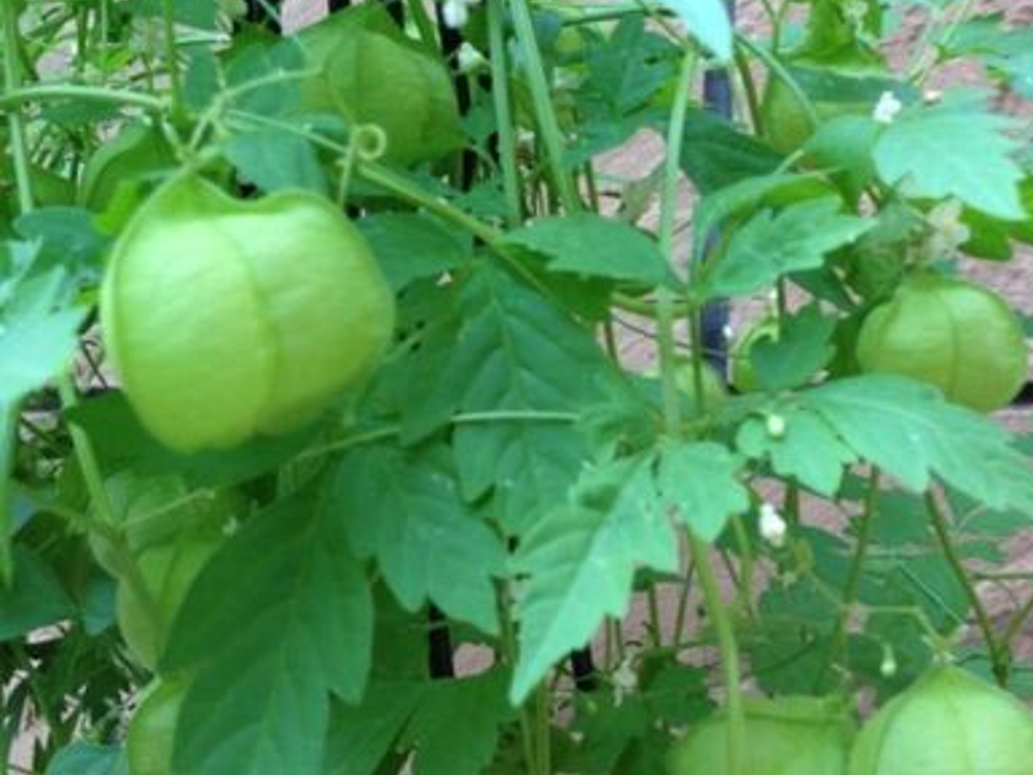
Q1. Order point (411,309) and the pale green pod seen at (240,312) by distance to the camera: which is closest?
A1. pale green pod seen at (240,312)

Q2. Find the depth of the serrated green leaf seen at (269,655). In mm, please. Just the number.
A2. 363

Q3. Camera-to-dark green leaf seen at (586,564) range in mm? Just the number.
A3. 329

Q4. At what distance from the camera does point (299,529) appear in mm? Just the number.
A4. 368

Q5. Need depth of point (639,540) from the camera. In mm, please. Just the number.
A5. 328

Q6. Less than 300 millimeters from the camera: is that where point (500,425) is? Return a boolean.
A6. false

